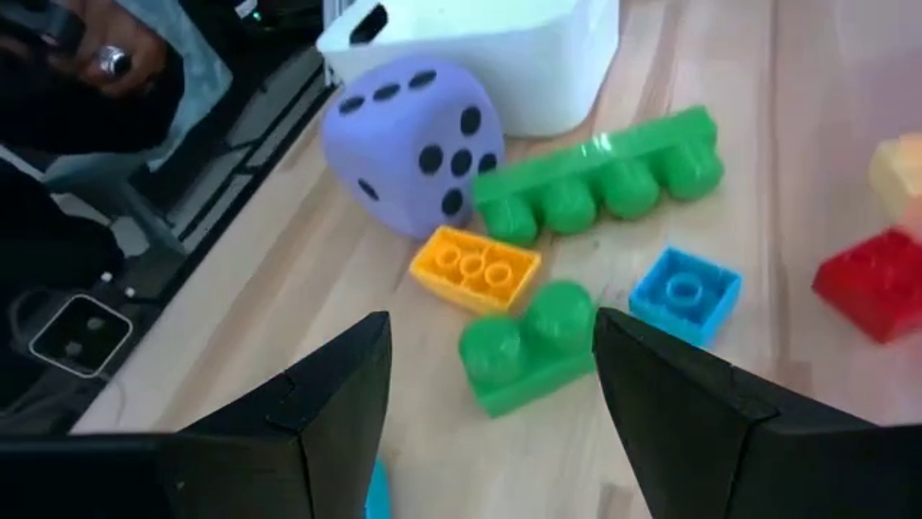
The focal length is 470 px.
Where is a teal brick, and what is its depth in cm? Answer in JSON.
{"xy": [685, 293], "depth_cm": 19.2}
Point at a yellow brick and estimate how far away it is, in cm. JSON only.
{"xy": [476, 270], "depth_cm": 24.3}
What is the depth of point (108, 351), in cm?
30.7
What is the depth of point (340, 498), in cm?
7.4
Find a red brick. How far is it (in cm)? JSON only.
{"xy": [872, 281], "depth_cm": 16.9}
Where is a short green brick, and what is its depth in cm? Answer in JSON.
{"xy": [526, 346], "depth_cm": 19.1}
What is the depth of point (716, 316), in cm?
18.0
